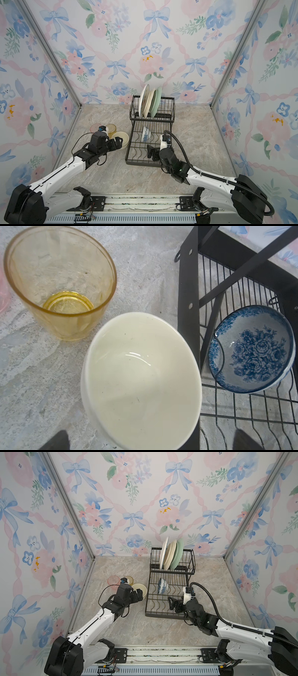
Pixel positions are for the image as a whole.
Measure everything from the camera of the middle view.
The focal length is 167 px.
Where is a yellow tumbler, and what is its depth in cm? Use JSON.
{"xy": [61, 282], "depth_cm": 22.5}
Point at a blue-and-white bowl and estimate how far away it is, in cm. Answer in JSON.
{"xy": [252, 349], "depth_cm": 26.5}
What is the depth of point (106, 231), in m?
0.28
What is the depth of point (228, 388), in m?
0.23
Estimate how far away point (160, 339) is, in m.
0.19
